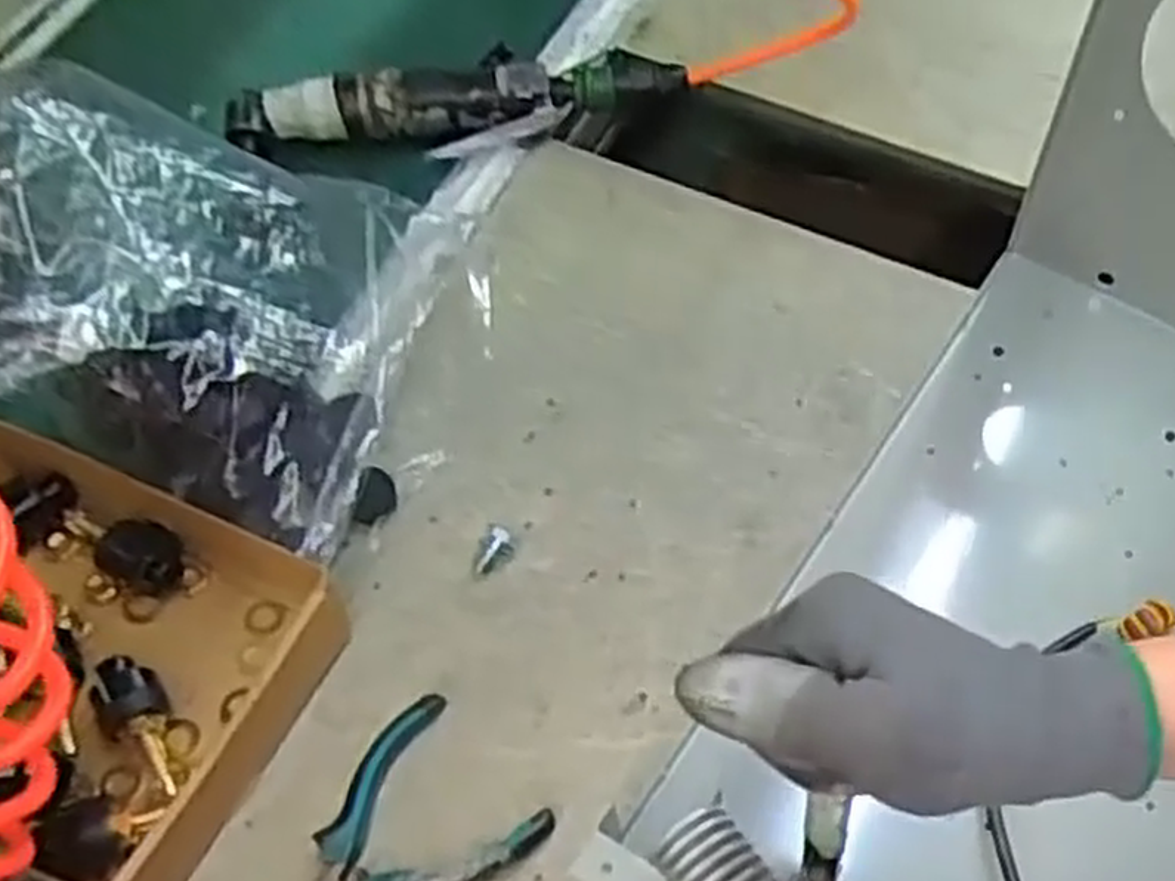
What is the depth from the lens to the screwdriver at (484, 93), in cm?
73.6
